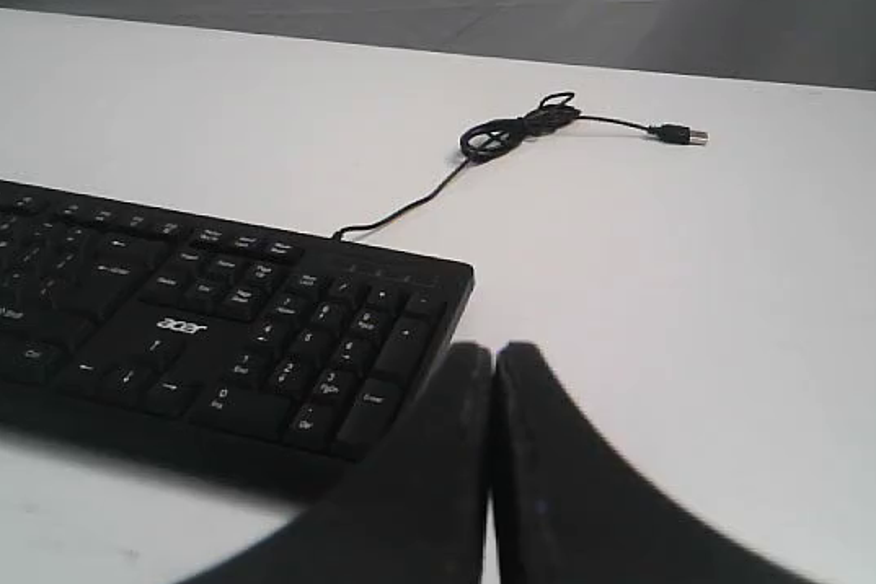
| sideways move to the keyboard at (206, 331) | left by 12.0 cm |
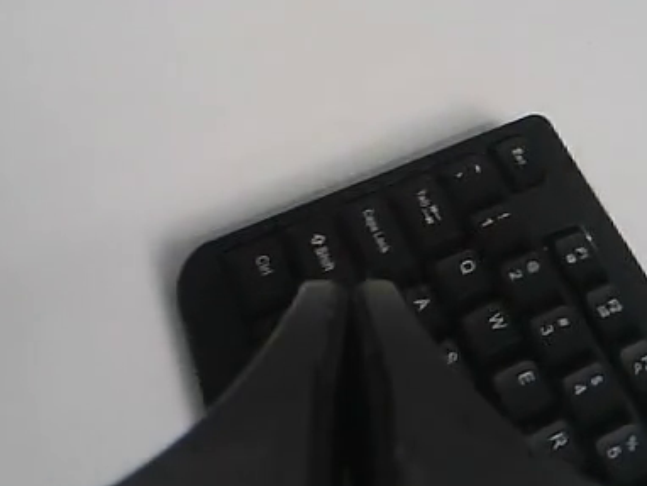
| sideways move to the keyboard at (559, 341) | right by 6.8 cm |
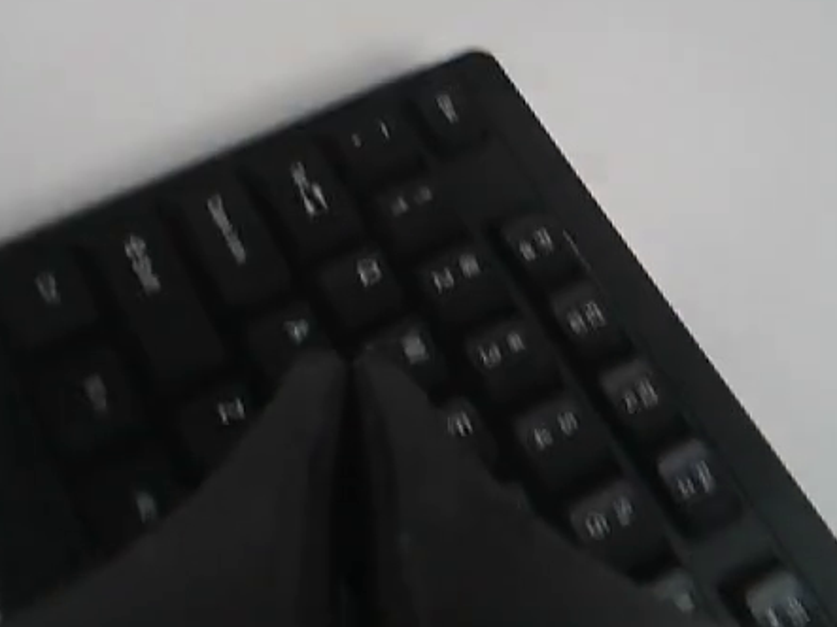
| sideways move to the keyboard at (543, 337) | right by 4.2 cm |
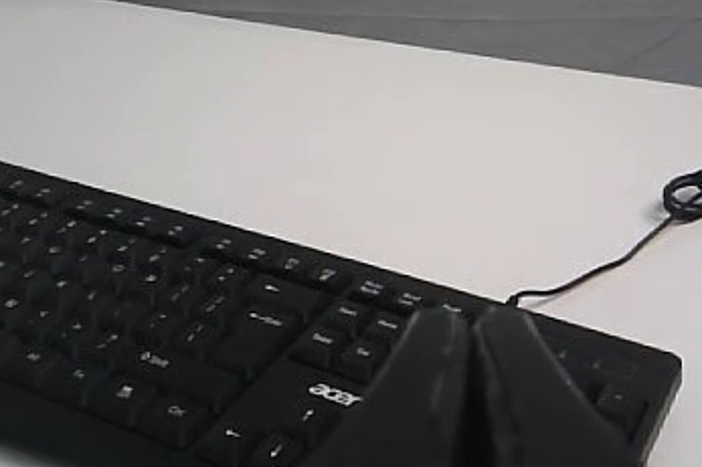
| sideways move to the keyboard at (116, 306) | left by 14.3 cm |
